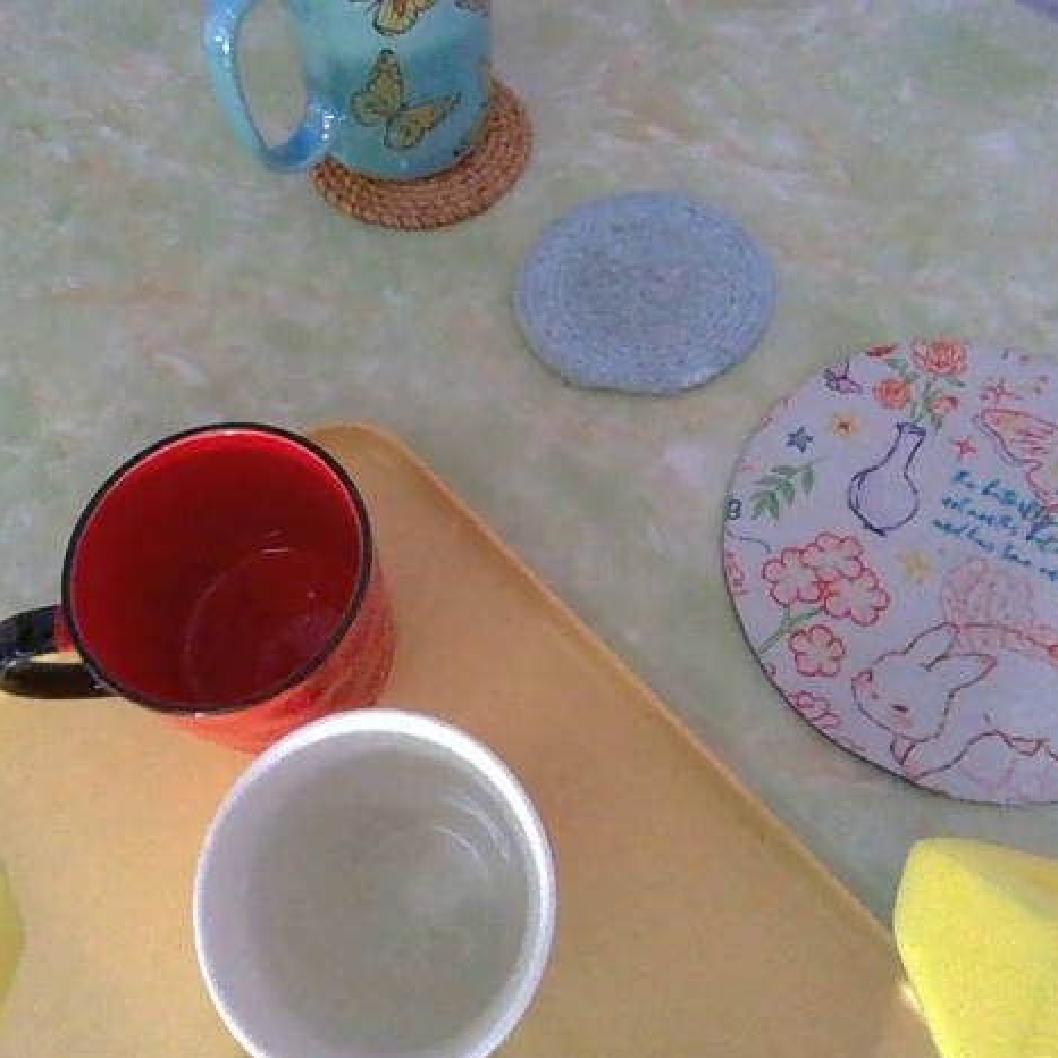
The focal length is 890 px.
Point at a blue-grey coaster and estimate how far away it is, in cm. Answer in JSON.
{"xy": [648, 294], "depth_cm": 37.3}
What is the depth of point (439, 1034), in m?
0.197
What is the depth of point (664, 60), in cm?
43.6
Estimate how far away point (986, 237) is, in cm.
37.7
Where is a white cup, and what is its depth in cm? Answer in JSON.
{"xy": [375, 909], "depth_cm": 28.2}
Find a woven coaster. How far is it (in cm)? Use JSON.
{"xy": [446, 198], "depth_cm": 40.5}
